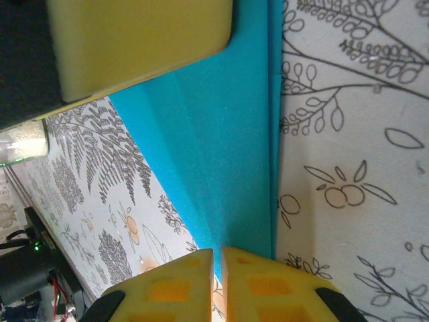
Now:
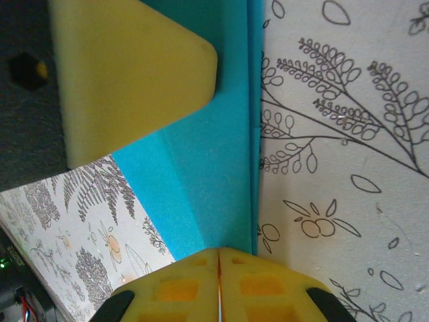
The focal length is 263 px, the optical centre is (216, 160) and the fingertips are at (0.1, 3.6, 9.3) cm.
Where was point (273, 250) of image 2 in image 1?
[292, 225]
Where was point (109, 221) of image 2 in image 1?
[127, 201]
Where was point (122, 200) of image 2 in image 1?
[139, 179]
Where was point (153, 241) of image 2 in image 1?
[169, 220]
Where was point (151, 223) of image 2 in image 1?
[166, 200]
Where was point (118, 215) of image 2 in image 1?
[136, 194]
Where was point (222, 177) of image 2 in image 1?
[236, 144]
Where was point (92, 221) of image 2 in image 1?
[112, 203]
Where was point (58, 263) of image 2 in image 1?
[84, 247]
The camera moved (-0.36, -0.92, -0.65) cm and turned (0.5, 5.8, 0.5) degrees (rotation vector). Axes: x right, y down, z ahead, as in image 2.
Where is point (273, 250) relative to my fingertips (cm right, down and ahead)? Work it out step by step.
Same point in image 1: (292, 225)
Lens distortion: small
Corrected for the turn = (292, 225) rotated by (-0.5, -5.8, -0.5) degrees = (265, 225)
Shift in y = 225 - 250 = -25 px
Pixels from centre = 225 - 160 = 65 px
Depth = (focal length × move down - pixels from centre × move ahead) / shift = (263 × (-0.92) - 65 × (-0.65)) / (-25) = (-241.96 - (-42.25)) / (-25) = -199.71 / (-25) = 8.0 cm
Right of the camera = (x - centre x) × depth / focal length = (273 - 216) × 8.0 / 263 = 1.7 cm
Down from the camera = (y - centre y) × depth / focal length = (250 - 160) × 8.0 / 263 = 2.7 cm
From the fingertips = (right, down, depth) - fingertips = (1.7, 2.7, 8.0) - (0.1, 3.6, 9.3) = (1.6, -0.9, -1.3) cm
Would closing now pinch that exact spot? maybe
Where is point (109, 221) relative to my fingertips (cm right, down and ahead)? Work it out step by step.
Same point in image 1: (127, 201)
Lens distortion: small
Corrected for the turn = (127, 201) rotated by (-0.5, -5.8, -0.5) degrees = (96, 206)
Shift in y = 206 - 221 = -15 px
Pixels from centre = 206 - 160 = 46 px
Depth = (focal length × move down - pixels from centre × move ahead) / shift = (263 × (-0.92) - 46 × (-0.65)) / (-15) = (-241.96 - (-29.9)) / (-15) = -212.06 / (-15) = 14.1 cm
Right of the camera = (x - centre x) × depth / focal length = (109 - 216) × 14.1 / 263 = -5.7 cm
Down from the camera = (y - centre y) × depth / focal length = (221 - 160) × 14.1 / 263 = 3.3 cm
From the fingertips = (right, down, depth) - fingertips = (-5.7, 3.3, 14.1) - (0.1, 3.6, 9.3) = (-5.8, -0.3, 4.8) cm
Would closing now pinch that exact spot? no
